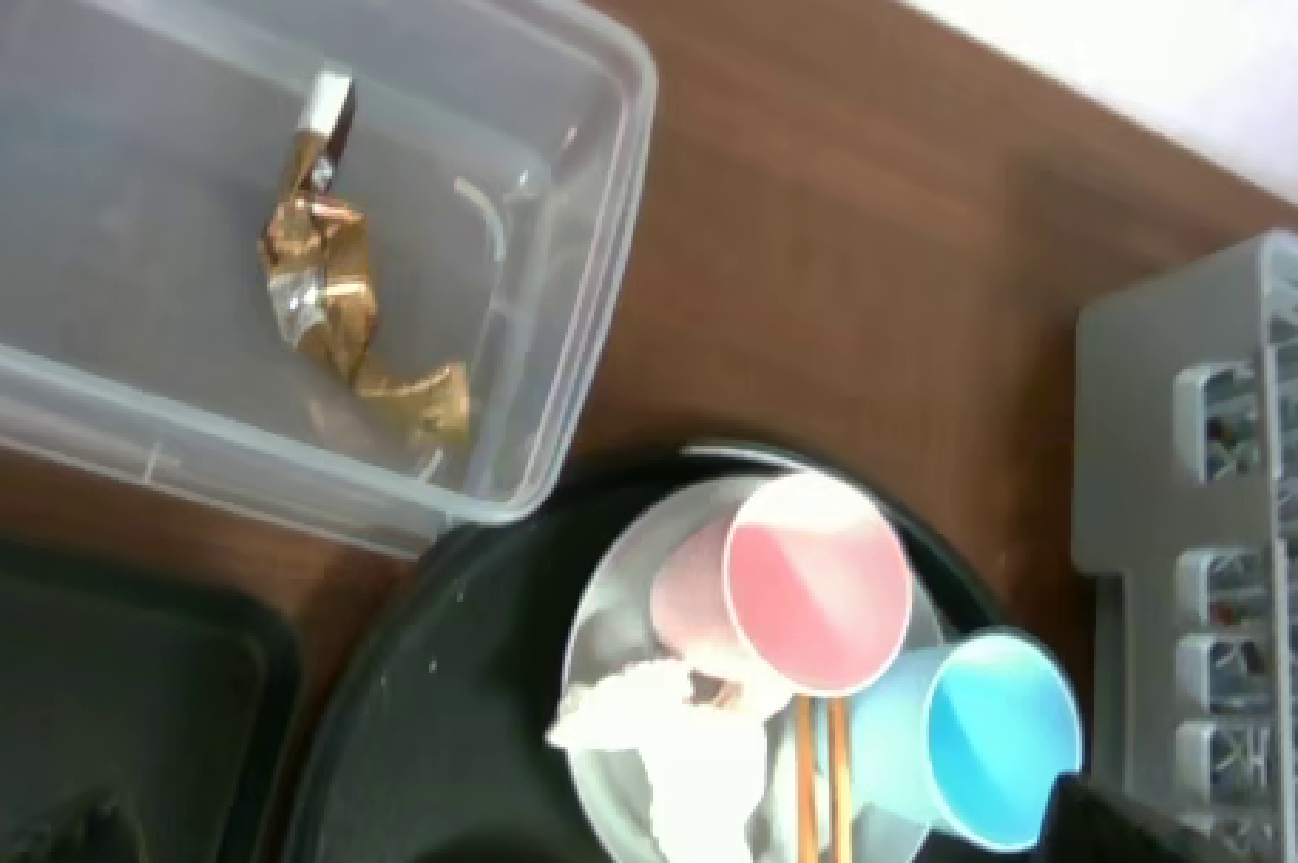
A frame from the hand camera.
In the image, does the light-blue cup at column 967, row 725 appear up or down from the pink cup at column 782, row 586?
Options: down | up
down
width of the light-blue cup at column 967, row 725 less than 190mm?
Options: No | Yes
Yes
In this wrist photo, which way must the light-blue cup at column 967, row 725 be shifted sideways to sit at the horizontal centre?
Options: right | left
left
